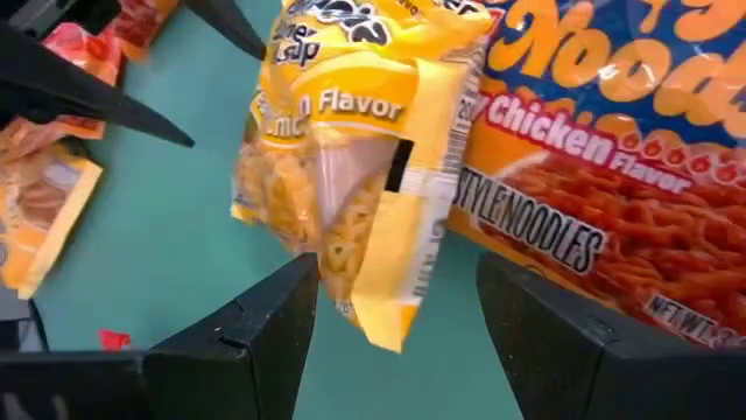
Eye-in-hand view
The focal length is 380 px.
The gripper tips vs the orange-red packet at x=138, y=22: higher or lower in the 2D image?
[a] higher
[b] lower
[b] lower
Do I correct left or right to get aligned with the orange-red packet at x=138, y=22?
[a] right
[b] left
[b] left
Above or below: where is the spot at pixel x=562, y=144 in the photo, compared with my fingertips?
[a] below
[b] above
[b] above
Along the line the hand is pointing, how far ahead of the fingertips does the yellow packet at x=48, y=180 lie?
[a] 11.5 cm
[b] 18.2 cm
[b] 18.2 cm
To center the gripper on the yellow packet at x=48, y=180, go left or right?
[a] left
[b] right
[a] left
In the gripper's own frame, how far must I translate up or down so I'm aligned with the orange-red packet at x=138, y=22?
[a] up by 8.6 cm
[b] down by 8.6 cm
[a] up by 8.6 cm
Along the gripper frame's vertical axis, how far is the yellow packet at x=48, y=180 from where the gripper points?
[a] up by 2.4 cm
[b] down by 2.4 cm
[b] down by 2.4 cm
